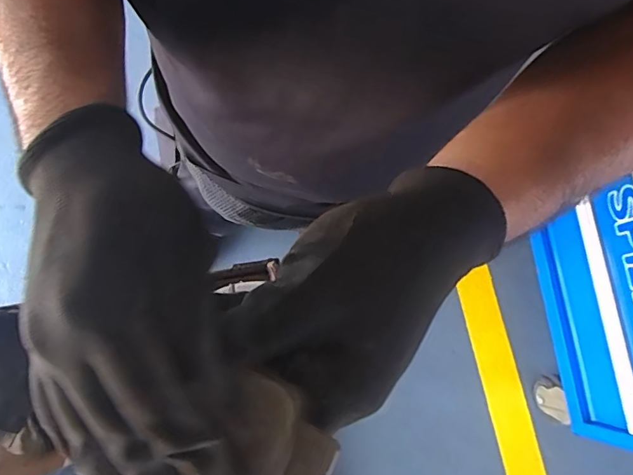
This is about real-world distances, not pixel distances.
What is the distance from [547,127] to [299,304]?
14.9 cm

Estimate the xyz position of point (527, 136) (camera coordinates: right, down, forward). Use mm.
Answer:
(95, -47, 229)

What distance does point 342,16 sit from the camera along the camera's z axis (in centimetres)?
22.9

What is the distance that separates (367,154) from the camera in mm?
312

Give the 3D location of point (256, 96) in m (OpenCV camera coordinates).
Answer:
(-0.038, -0.088, 0.285)

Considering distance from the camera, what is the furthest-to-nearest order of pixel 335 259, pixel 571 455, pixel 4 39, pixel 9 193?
1. pixel 571 455
2. pixel 9 193
3. pixel 4 39
4. pixel 335 259

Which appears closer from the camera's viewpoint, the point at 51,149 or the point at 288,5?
the point at 51,149

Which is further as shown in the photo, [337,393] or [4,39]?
[4,39]

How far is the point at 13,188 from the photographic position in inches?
48.95

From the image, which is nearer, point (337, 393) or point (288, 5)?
point (337, 393)

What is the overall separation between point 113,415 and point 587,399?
1.216m

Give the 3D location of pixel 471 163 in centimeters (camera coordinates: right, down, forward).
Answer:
(6.8, -3.3, 22.0)

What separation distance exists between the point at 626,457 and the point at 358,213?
1.765m

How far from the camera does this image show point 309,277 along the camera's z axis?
0.172 meters

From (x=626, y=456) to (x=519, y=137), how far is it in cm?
170.8

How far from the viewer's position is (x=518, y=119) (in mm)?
237

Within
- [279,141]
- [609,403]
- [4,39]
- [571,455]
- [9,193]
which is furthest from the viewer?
[571,455]

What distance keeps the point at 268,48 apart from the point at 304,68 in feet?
0.076

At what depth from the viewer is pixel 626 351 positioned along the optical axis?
1015mm

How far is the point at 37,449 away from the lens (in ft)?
1.418

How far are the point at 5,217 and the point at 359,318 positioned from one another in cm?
141.3

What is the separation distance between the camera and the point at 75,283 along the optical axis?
0.150m

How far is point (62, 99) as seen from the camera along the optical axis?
0.196 meters
